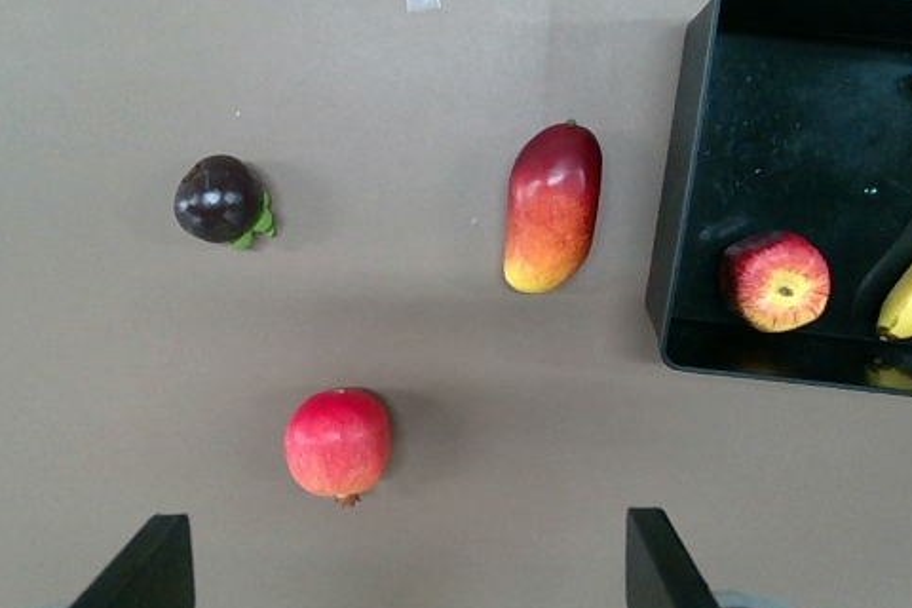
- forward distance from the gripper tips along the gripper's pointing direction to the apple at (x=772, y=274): 33.0 centimeters
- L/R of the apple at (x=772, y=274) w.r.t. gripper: right
